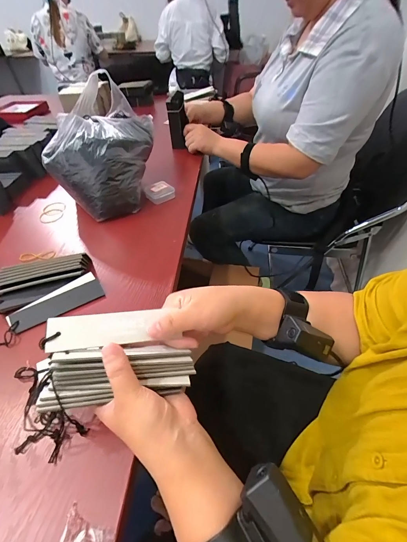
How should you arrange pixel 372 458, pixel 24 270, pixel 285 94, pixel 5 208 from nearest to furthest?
pixel 372 458, pixel 24 270, pixel 5 208, pixel 285 94

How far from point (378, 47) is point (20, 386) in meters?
0.883

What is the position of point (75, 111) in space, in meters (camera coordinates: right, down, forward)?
(-0.296, -0.371, 0.616)

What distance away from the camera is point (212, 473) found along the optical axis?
22.4cm

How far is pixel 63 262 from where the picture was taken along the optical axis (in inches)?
16.85

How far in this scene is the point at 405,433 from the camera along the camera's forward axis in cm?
20.4

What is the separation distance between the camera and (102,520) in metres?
0.226

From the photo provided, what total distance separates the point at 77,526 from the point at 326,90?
2.702 feet

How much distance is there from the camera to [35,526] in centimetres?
22.3

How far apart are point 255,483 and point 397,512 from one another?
0.092m

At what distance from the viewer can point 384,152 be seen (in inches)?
35.42

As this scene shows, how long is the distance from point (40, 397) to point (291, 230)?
0.928m

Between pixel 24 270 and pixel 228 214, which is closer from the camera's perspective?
pixel 24 270

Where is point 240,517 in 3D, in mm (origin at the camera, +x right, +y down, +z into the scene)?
(29, 194, 208)

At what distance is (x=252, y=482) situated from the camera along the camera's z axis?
209 mm

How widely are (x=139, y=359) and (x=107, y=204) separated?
1.244 ft

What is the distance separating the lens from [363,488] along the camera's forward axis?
0.704 ft

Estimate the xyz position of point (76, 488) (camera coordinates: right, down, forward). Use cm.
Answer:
(-11.7, 20.0, 24.3)

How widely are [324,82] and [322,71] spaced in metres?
0.026

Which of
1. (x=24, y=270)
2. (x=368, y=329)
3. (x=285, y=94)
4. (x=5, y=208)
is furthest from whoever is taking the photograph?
(x=285, y=94)

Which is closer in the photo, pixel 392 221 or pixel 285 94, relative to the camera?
pixel 285 94

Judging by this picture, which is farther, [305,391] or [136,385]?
[305,391]

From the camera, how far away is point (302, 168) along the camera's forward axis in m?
0.712
